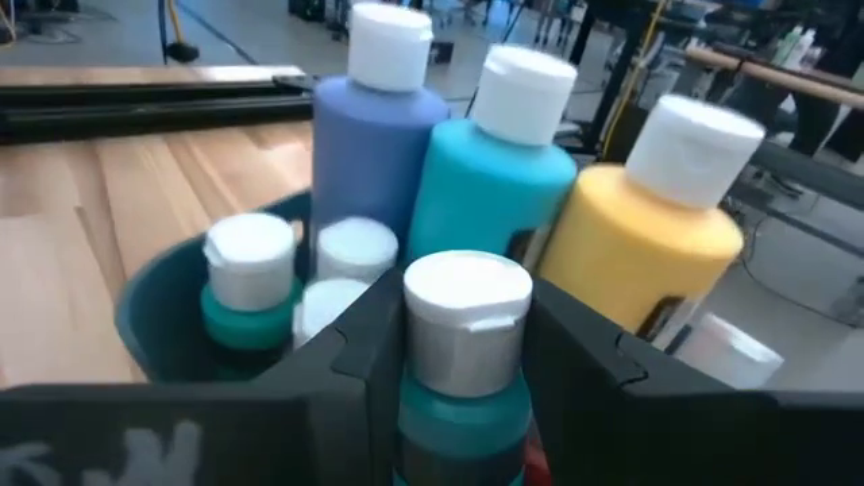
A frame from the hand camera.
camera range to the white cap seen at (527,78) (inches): 4.9
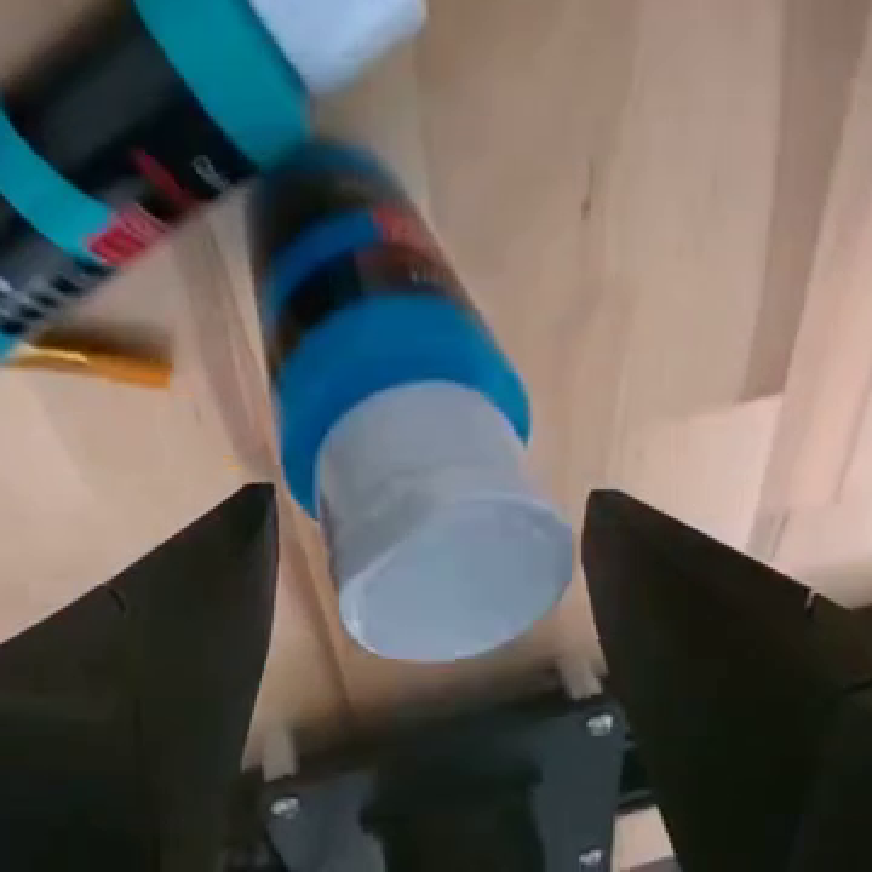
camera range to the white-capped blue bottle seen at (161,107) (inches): 4.6
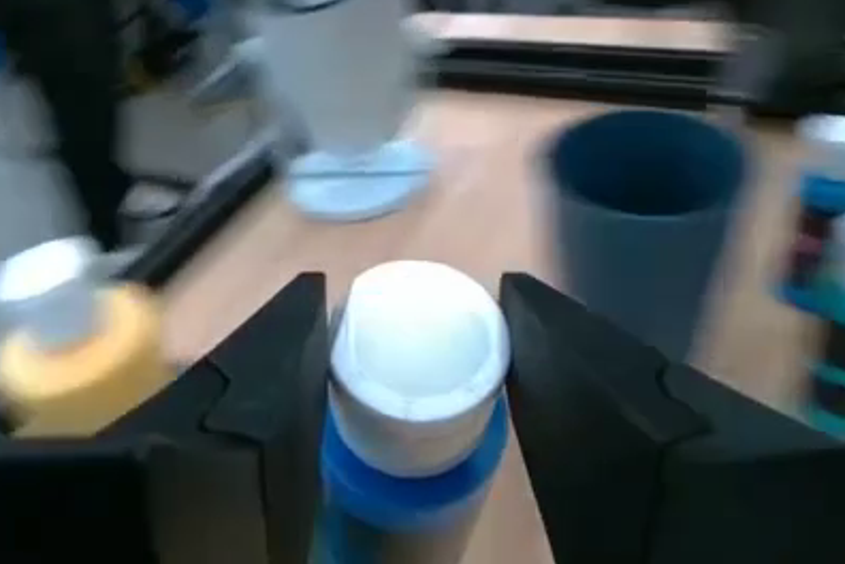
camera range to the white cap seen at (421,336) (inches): 3.9
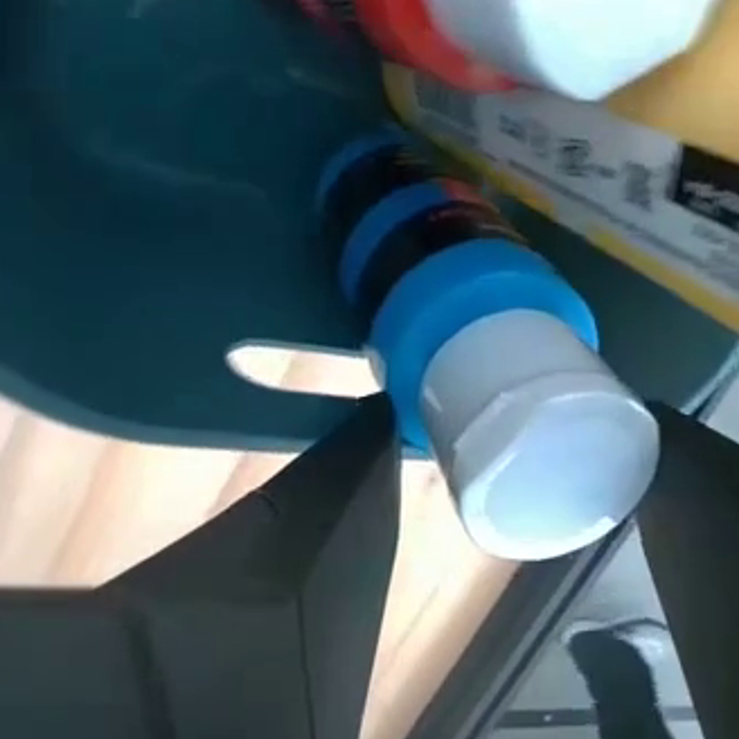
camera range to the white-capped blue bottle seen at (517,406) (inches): 3.3
